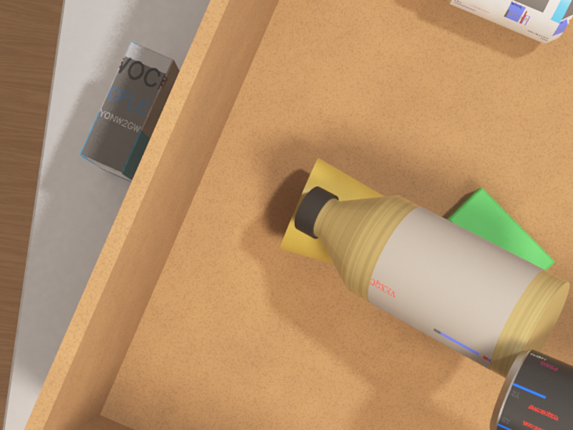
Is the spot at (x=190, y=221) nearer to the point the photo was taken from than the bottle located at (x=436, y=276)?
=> Nope.
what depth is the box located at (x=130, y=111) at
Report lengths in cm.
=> 70.9 cm.
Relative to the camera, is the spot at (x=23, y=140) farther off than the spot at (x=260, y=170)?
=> Yep.
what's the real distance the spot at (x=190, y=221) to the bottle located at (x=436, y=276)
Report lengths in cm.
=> 21.1 cm.
